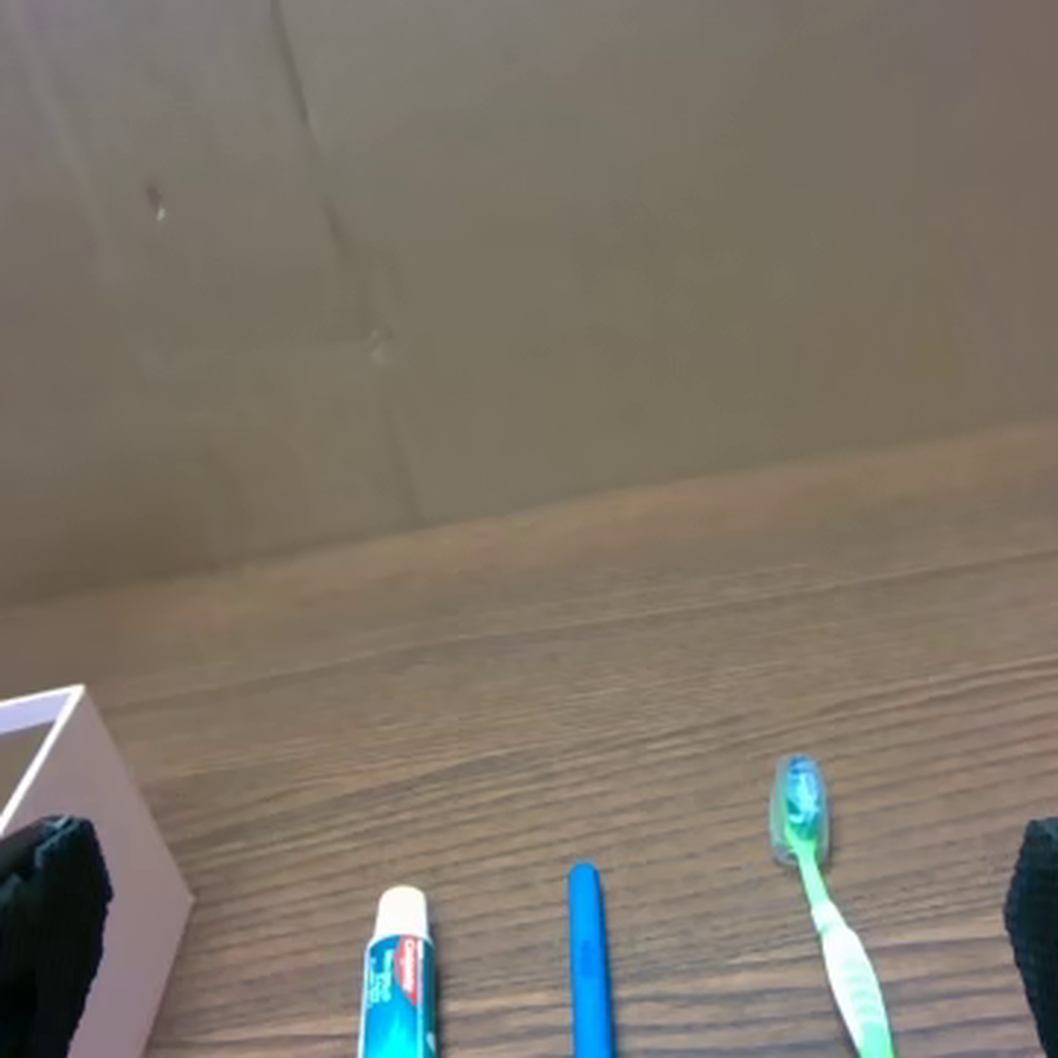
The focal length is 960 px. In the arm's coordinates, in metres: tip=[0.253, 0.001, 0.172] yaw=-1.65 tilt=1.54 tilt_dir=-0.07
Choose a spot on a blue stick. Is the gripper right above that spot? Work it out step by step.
Blue stick: pixel (595, 983)
Spot straight below the gripper: below the picture
Error right in the picture ≈ -0.020 m
Error up in the picture ≈ 0.124 m
Picture right, in the arm's axes = (cos(yaw), sin(yaw)) = (cos(-1.65), sin(-1.65)) = (-0.079, -0.997)
Picture up, in the arm's axes = (-sin(yaw), cos(yaw)) = (0.997, -0.079)
Move = error right · picture right + error up · picture up = -0.020 · (-0.079, -0.997) + 0.124 · (0.997, -0.079) = (0.125, 0.010) m
Target = tip + move = (0.253, 0.001) + (0.125, 0.010) = (0.378, 0.011) m
Length of the move = √(0.125² + 0.010²) = 0.125 m
Lined up (within 0.02 m)? 0.125 ≥ 0.02, so no
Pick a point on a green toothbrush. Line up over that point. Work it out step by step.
Green toothbrush: pixel (797, 806)
Spot straight below the gripper: below the picture
Error right in the picture ≈ 0.053 m
Error up in the picture ≈ 0.180 m
Picture right, in the arm's axes = (cos(yaw), sin(yaw)) = (cos(-1.65), sin(-1.65)) = (-0.079, -0.997)
Picture up, in the arm's axes = (-sin(yaw), cos(yaw)) = (0.997, -0.079)
Move = error right · picture right + error up · picture up = 0.053 · (-0.079, -0.997) + 0.180 · (0.997, -0.079) = (0.175, -0.067) m
Target = tip + move = (0.253, 0.001) + (0.175, -0.067) = (0.428, -0.066) m
Length of the move = √(0.175² + (-0.067)²) = 0.187 m
Already lined up (within 0.02 m)? 0.187 ≥ 0.02, so no
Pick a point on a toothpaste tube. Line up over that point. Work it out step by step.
Toothpaste tube: pixel (398, 956)
Spot straight below the gripper: below the picture
Error right in the picture ≈ -0.081 m
Error up in the picture ≈ 0.137 m
Picture right, in the arm's axes = (cos(yaw), sin(yaw)) = (cos(-1.65), sin(-1.65)) = (-0.079, -0.997)
Picture up, in the arm's axes = (-sin(yaw), cos(yaw)) = (0.997, -0.079)
Move = error right · picture right + error up · picture up = -0.081 · (-0.079, -0.997) + 0.137 · (0.997, -0.079) = (0.143, 0.070) m
Target = tip + move = (0.253, 0.001) + (0.143, 0.070) = (0.396, 0.071) m
Length of the move = √(0.143² + 0.070²) = 0.159 m
Already lined up (within 0.02 m)? 0.159 ≥ 0.02, so no
